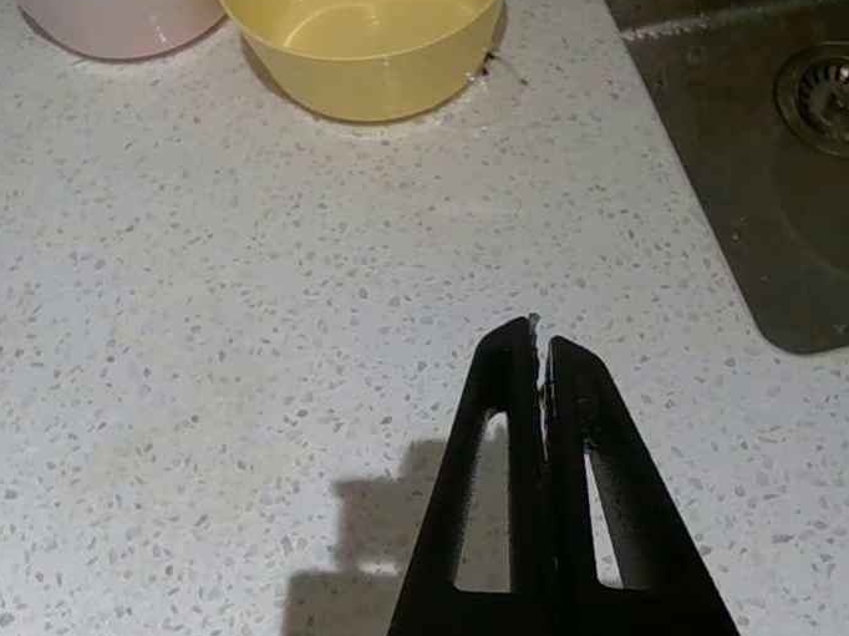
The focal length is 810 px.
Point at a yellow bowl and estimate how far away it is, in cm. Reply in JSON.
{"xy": [360, 3], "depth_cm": 37.7}
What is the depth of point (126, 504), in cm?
28.5
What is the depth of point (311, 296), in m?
0.316
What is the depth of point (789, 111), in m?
0.648
